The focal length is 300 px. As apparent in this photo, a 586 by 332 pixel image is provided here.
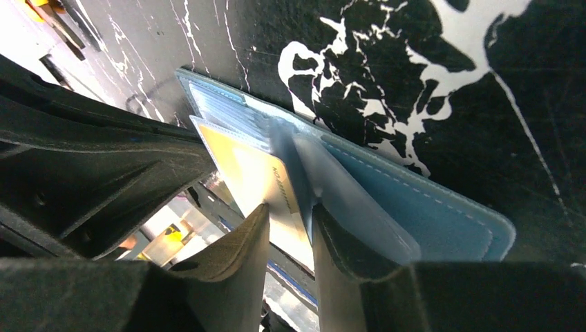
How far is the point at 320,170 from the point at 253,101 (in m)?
0.04

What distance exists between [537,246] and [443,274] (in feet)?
0.21

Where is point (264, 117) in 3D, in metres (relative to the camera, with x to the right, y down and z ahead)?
(-0.011, -0.020, 0.117)

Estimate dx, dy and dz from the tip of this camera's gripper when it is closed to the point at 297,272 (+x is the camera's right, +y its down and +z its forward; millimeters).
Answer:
(6, 86, 155)

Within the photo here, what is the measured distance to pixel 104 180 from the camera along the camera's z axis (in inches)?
5.08

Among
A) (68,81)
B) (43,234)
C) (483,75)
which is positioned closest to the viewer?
(483,75)

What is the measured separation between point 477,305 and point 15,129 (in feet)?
0.40

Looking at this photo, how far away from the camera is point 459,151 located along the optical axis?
73mm

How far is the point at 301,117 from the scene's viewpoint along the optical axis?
11.0 centimetres

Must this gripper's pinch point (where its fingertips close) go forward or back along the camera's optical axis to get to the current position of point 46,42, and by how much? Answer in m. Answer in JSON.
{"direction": "forward", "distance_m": 0.267}

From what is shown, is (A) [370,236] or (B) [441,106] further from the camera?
(A) [370,236]

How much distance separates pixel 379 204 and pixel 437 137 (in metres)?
0.04

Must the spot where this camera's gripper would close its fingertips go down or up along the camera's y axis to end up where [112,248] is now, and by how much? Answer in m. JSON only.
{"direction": "down", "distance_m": 0.019}

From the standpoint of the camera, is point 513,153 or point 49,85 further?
point 49,85

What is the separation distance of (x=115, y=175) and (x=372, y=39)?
0.12m

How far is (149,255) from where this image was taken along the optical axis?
0.80 metres

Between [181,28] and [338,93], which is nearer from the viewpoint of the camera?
[338,93]

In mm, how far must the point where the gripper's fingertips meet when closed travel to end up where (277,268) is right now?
229

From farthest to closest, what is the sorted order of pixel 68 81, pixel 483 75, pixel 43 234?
1. pixel 68 81
2. pixel 43 234
3. pixel 483 75

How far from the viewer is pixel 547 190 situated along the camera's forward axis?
0.07m

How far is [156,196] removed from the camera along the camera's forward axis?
0.15 m

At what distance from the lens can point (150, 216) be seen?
149 mm

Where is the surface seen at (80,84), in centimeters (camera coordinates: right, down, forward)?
(-33.2, -13.1, 46.2)

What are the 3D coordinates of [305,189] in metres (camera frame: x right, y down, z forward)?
(0.005, 0.008, 0.124)

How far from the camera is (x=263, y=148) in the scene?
0.11 meters

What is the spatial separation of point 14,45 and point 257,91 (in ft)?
2.01

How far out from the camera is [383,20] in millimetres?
64
